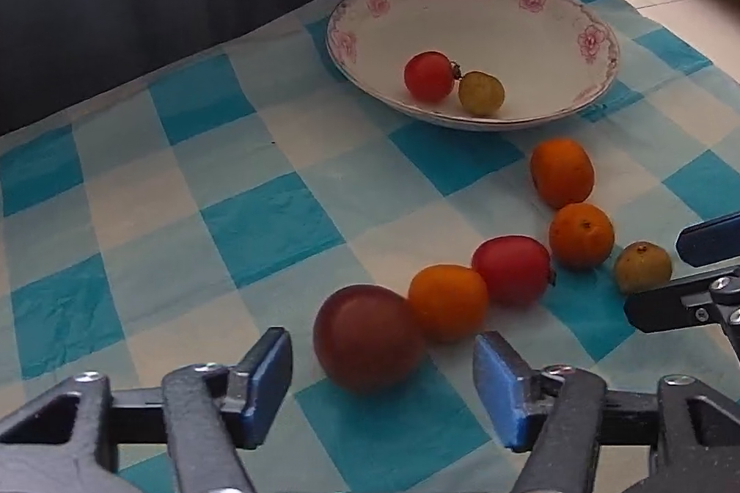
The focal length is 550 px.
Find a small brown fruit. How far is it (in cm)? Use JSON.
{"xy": [643, 267], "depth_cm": 21.7}
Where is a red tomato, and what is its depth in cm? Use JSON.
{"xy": [429, 76], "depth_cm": 29.8}
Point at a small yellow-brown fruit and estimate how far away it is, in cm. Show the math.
Location: (482, 92)
Edge pixels: (458, 87), (503, 102)
Span in the image = √((503 - 458)² + (102 - 87)²) = 47 px
Actual span ≈ 2.7 cm
Depth = focal length · actual span / span in the image = 550 · 2.7 / 47 = 31.6 cm
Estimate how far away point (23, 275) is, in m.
0.238
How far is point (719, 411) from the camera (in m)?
0.076
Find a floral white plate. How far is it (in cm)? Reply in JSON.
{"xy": [590, 39], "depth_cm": 32.8}
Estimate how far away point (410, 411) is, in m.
0.201
